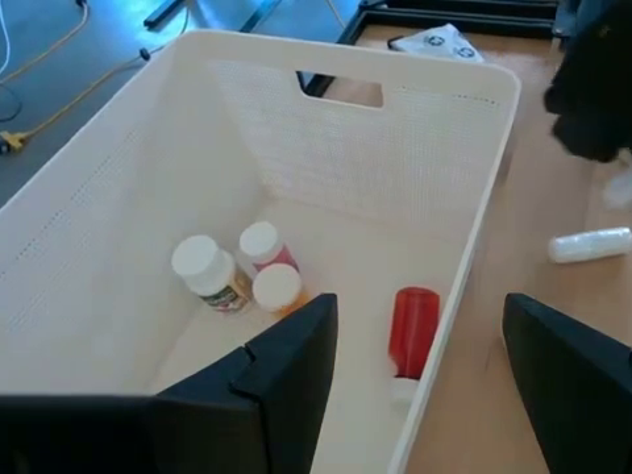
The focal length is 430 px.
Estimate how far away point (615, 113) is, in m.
0.29
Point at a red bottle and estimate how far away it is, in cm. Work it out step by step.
Pixel: (416, 300)
Endpoints: (407, 376), (419, 289)
Span in the image = √((419 - 407)² + (376 - 289)²) = 88 px
Physical span ≈ 8.1 cm
Distance = focal length · physical span / span in the image = 430 · 8.1 / 88 = 39.6 cm
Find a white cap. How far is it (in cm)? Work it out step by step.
Pixel: (203, 263)
Endpoints: (181, 242), (224, 286)
Span in the image = √((224 - 181)² + (286 - 242)²) = 62 px
Physical span ≈ 5.8 cm
Distance = focal length · physical span / span in the image = 430 · 5.8 / 62 = 40.2 cm
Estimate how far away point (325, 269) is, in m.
0.48
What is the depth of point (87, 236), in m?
0.33
